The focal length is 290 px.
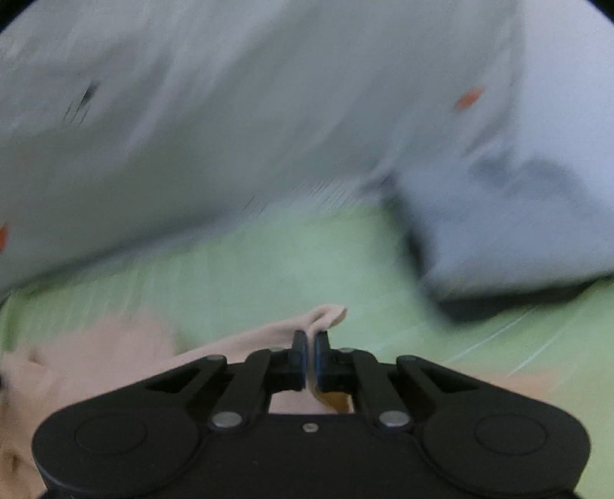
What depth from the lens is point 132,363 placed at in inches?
9.44

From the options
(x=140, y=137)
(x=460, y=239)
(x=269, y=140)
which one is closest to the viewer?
(x=460, y=239)

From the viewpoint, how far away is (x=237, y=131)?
316mm

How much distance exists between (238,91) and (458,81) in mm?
355

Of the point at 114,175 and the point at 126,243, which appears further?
the point at 126,243

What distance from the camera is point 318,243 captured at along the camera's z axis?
376mm

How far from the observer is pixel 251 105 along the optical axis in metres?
0.299

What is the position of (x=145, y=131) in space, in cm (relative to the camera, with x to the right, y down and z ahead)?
(-19.7, -15.9, 26.7)

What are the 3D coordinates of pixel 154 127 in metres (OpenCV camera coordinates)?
(-0.185, -0.162, 0.268)

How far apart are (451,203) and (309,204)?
22.2 centimetres

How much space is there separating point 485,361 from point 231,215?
368 mm

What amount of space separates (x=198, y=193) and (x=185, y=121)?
103 millimetres

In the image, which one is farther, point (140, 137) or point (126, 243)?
point (126, 243)

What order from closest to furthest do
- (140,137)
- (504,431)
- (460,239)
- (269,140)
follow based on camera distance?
(504,431), (460,239), (140,137), (269,140)

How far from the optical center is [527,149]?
0.423m

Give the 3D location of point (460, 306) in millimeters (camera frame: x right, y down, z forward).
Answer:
(149, 41, 259)

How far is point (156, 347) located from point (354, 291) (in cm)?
22.3

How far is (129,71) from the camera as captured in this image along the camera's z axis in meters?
0.211

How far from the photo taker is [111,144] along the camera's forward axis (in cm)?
25.7

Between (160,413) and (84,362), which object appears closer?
(160,413)

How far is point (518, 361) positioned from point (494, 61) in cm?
50.4

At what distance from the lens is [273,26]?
24.0cm

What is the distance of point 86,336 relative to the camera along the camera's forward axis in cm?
26.0
